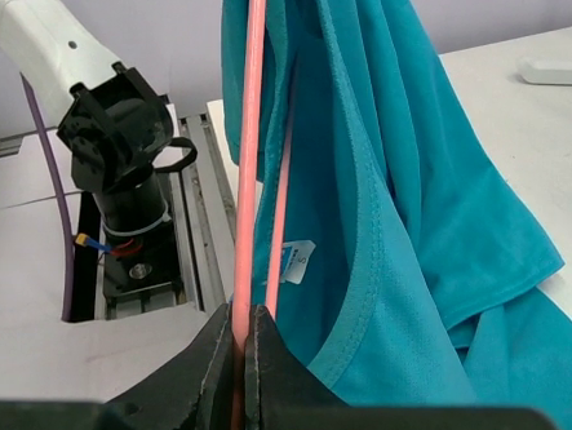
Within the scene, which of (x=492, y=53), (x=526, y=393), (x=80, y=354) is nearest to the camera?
(x=526, y=393)

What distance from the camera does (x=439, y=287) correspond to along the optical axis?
0.353 m

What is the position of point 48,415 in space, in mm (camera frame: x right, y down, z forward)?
(-16, 13, 32)

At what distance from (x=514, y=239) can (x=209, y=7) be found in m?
0.532

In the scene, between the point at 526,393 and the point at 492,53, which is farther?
the point at 492,53

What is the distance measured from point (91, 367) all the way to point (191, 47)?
508mm

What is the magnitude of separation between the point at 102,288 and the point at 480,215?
31.4cm

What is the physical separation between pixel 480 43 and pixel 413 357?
0.750m

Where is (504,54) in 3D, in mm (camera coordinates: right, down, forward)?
(317, -231, 769)

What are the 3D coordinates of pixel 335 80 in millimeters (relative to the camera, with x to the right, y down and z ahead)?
(17, -45, 178)

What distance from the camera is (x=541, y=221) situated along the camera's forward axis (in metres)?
0.455

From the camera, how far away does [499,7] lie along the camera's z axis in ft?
2.665

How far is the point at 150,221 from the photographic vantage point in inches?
18.81

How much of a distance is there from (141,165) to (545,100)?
1.618ft

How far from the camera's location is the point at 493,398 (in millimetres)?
300

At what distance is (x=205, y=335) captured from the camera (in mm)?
112

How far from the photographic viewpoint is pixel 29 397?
1.161 feet

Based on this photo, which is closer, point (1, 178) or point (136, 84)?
point (136, 84)

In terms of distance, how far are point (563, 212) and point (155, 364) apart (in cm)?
37.6

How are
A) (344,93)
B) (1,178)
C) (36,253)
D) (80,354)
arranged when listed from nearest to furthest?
(344,93) → (80,354) → (36,253) → (1,178)

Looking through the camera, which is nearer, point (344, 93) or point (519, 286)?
point (344, 93)

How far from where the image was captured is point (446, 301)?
13.81 inches

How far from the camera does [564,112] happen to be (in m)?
0.607
